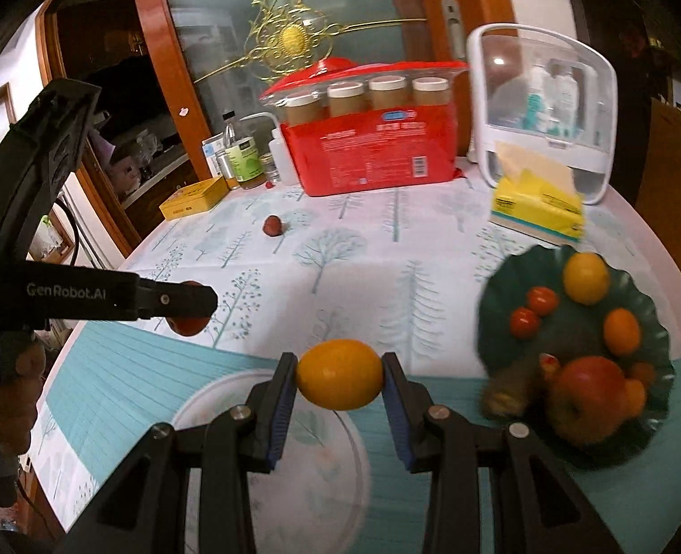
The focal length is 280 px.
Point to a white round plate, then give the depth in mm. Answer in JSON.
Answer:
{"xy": [229, 396], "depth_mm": 231}

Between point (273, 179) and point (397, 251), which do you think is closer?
point (397, 251)

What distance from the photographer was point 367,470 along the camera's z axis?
0.163 metres

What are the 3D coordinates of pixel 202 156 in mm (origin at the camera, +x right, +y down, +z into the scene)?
(-412, -366, 695)

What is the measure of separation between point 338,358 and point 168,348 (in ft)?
0.971

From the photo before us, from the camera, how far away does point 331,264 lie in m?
0.343

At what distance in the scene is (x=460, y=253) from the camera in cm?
30.9

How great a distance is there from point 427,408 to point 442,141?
17.07 inches

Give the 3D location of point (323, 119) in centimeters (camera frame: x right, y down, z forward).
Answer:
(-2.5, -24.3, 37.2)

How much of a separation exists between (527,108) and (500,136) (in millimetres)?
143

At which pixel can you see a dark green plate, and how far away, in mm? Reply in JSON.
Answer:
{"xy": [498, 294], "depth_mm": 228}

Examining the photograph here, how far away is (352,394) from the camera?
0.098 m

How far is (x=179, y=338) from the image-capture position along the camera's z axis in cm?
30.1

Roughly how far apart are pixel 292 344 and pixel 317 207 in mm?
276

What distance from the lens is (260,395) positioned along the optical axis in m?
0.088

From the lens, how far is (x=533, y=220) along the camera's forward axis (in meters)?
0.287

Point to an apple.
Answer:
(586, 394)

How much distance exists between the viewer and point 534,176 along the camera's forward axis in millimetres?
276

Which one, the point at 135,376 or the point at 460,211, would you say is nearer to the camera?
the point at 135,376
